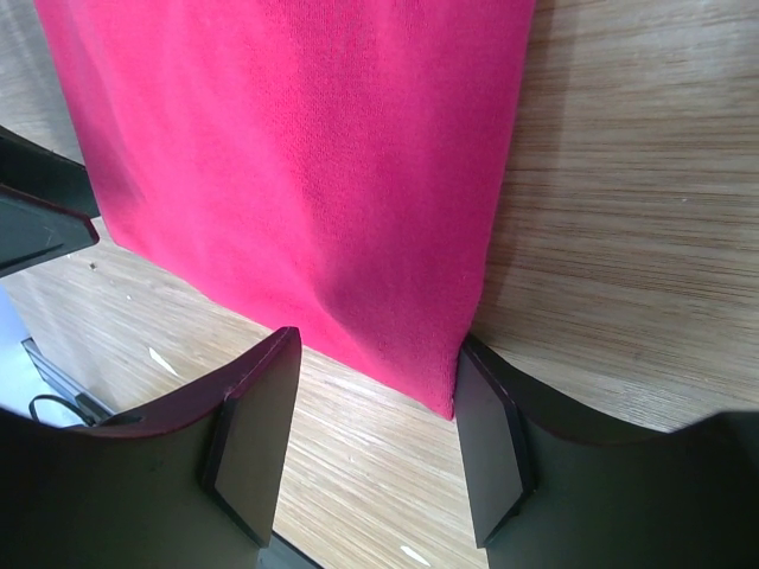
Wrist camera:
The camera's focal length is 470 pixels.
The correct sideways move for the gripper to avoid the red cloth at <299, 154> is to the right.
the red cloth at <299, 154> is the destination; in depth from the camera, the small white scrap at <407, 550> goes closer
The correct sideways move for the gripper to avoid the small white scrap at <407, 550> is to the left.
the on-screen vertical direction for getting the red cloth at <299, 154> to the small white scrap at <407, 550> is down
